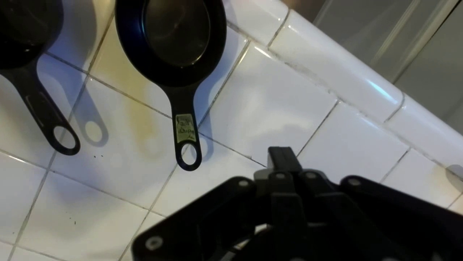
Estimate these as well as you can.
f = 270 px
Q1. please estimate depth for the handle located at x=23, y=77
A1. Maybe 199 mm.

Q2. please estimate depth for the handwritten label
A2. Maybe 225 mm.

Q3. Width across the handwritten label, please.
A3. Just about 15 mm.

